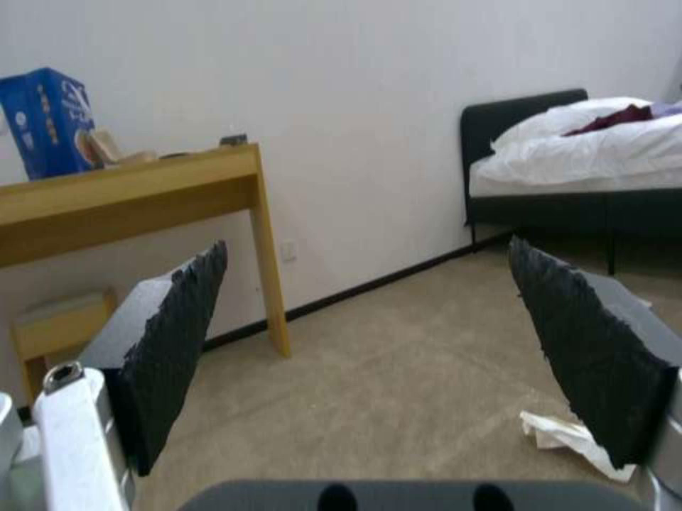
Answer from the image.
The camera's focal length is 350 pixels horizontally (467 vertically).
Depth of the point at (101, 47) from the viewer? Round it.

1.7 meters

Depth of the point at (501, 41) from the viewer? Round it.

2.7 meters

Depth of the point at (238, 394) from the viewer? Round it.

1.5 meters

